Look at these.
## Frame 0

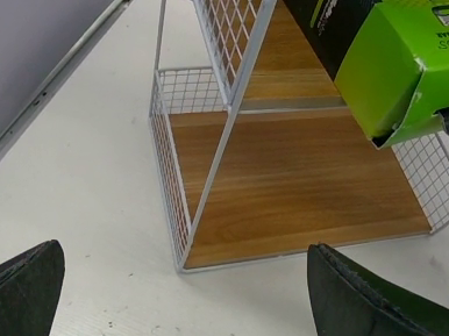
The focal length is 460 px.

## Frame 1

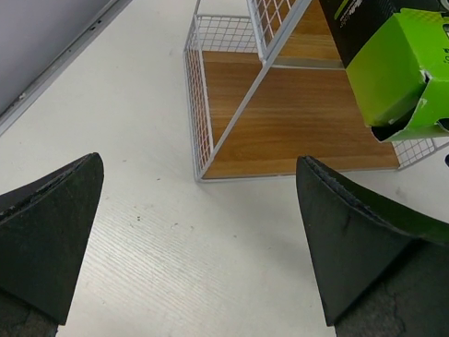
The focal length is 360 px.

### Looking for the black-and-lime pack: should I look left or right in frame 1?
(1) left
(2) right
(2) right

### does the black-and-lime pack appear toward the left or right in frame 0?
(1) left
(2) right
(2) right

